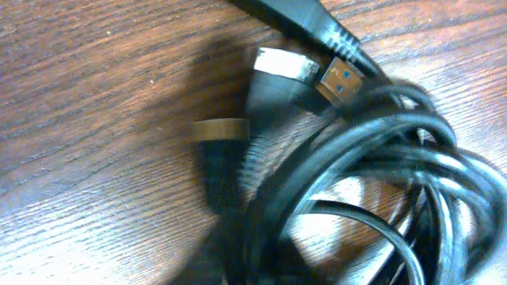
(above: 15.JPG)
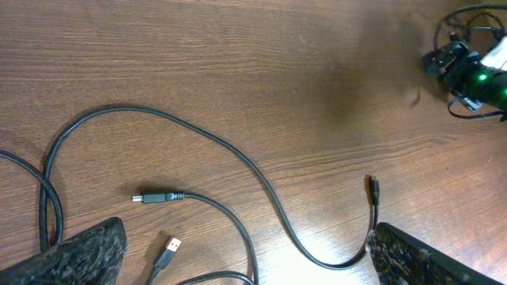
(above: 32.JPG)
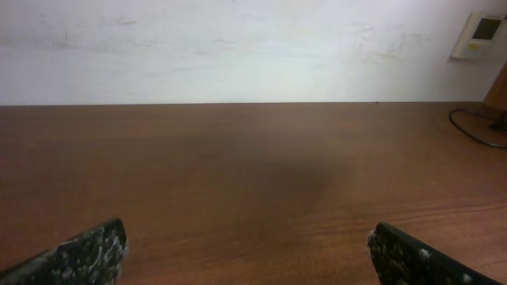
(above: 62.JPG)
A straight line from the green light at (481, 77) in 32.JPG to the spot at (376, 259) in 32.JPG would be 0.496 meters long.
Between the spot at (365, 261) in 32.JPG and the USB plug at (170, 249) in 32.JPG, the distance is 0.273 meters.
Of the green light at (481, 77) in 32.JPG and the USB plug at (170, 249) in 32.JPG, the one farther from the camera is the green light.
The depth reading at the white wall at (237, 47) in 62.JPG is 0.580 meters.
